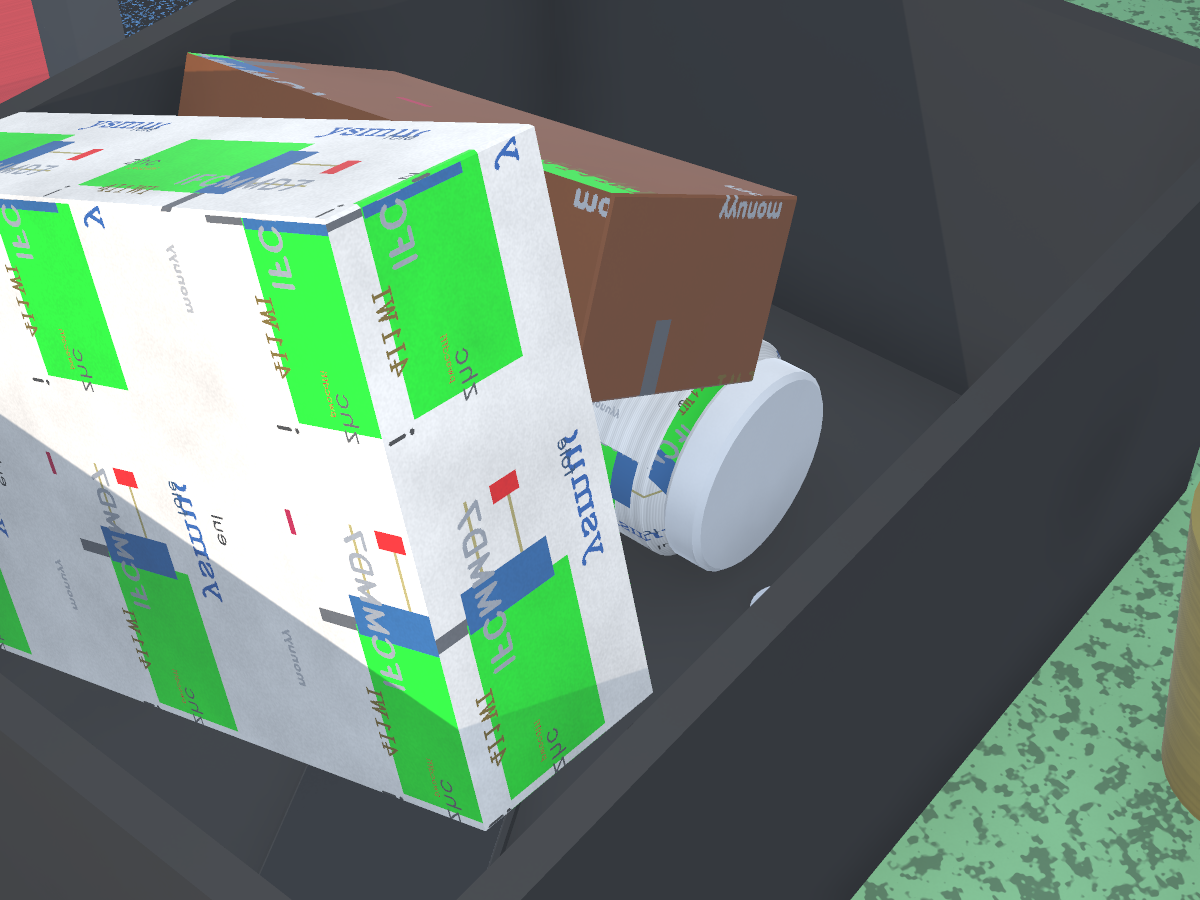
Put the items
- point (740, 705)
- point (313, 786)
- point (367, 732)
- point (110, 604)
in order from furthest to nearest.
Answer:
point (313, 786) > point (110, 604) > point (367, 732) > point (740, 705)

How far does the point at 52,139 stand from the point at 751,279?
201 mm

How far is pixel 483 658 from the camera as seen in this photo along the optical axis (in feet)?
1.36

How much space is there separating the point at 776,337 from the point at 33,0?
1712mm

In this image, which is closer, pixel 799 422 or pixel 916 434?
pixel 799 422

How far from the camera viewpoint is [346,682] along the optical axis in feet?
1.43

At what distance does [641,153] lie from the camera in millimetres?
565

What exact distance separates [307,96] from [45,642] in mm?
178

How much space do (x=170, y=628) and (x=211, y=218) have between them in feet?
0.45

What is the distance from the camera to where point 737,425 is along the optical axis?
1.898 ft

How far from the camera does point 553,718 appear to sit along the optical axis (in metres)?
0.44

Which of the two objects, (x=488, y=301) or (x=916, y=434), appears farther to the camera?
(x=916, y=434)

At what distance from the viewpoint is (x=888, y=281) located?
0.69 meters

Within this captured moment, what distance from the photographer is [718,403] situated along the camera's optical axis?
58.3 centimetres

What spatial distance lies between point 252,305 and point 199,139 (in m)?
0.08

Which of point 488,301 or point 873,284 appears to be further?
point 873,284

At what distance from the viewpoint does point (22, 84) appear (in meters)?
2.06

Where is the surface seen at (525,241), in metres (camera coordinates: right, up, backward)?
(-0.017, 0.047, -0.407)

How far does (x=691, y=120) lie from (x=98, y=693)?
31.1 cm

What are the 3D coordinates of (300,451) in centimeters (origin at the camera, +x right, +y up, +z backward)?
(-6.6, 0.0, -40.5)

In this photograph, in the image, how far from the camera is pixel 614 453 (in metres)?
0.59

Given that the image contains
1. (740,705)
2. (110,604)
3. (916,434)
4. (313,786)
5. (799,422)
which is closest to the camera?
(740,705)

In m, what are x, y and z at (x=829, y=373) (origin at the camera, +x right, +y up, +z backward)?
(0.089, 0.030, -0.709)
